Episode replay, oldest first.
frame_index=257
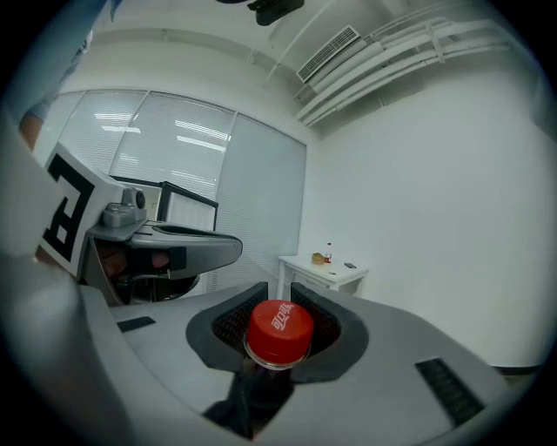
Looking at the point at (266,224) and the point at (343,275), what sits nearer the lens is the point at (343,275).
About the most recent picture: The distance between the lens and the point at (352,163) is one hundred forty-four centimetres.
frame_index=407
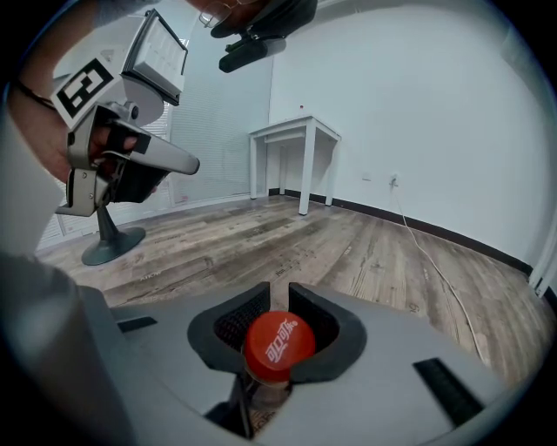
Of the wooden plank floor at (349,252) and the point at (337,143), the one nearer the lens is the wooden plank floor at (349,252).
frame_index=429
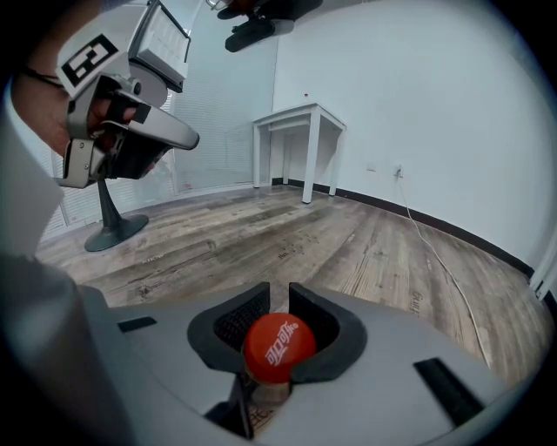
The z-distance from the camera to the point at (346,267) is forty centimetres.
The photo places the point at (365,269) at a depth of thirty-nine centimetres.
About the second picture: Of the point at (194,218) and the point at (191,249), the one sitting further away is the point at (194,218).
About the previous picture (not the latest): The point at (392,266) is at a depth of forty-six centimetres.
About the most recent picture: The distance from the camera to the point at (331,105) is one hundred twelve centimetres.
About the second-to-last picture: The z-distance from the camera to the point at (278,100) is one hundred thirty-three centimetres.
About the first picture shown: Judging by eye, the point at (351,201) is one hundred forty-two centimetres from the camera.
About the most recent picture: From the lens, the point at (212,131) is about one hundred three centimetres away.
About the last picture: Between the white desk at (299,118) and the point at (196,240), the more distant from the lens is the white desk at (299,118).
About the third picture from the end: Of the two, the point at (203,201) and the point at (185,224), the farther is the point at (203,201).
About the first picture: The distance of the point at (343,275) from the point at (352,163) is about one hundred thirty centimetres.
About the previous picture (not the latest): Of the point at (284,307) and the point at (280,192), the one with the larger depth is the point at (280,192).
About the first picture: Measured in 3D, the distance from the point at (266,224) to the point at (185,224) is ninety-five centimetres.
